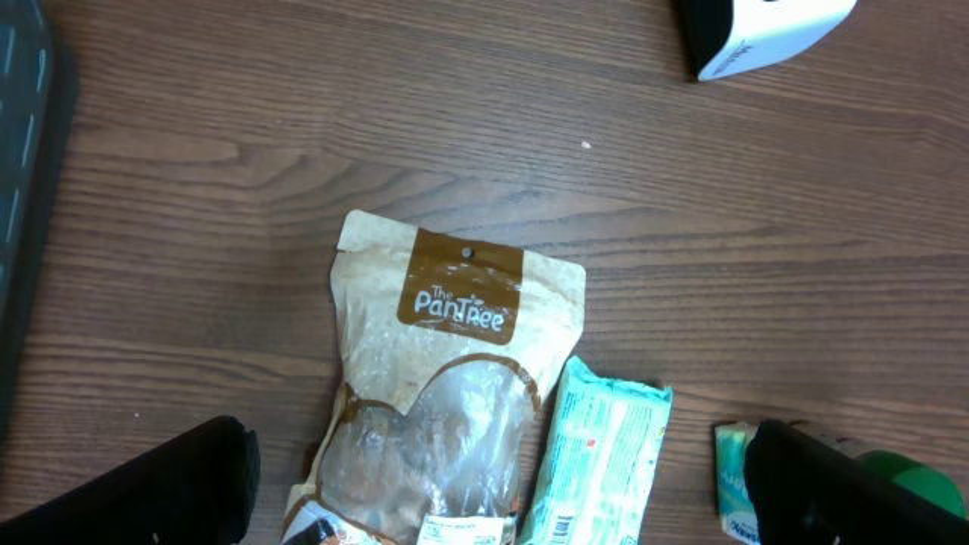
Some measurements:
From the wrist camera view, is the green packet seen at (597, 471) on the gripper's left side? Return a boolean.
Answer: false
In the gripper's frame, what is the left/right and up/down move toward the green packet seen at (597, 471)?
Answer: You'd move 70 millimeters right and 175 millimeters down.
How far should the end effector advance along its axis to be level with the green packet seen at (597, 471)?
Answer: About 151 millimeters, forward only.
